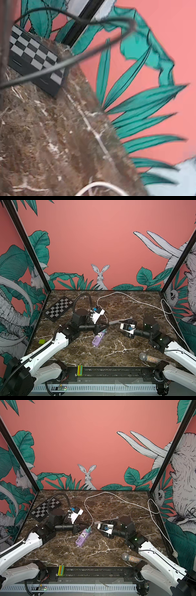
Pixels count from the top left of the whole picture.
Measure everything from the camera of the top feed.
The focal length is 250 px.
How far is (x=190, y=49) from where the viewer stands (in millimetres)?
673

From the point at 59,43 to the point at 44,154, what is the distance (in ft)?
1.50

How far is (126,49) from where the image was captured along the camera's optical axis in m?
0.77

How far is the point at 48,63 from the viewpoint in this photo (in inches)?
24.50

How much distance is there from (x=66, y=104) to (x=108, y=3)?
36.1 cm

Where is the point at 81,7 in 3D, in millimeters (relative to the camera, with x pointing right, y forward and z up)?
(-64, 858, 264)

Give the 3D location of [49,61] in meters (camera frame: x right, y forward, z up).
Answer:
(-0.122, 0.626, 0.083)

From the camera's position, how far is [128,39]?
772 millimetres

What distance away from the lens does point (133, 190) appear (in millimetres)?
585

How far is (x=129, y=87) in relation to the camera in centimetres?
74.4

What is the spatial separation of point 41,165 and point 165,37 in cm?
43.9

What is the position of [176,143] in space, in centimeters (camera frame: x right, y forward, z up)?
(16.2, 64.8, -9.9)

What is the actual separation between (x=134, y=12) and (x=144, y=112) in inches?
10.19

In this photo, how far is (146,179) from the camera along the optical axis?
0.67 m

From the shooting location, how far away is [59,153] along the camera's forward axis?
49.3 centimetres

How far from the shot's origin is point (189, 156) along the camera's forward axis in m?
0.63

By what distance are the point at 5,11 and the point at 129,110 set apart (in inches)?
25.19
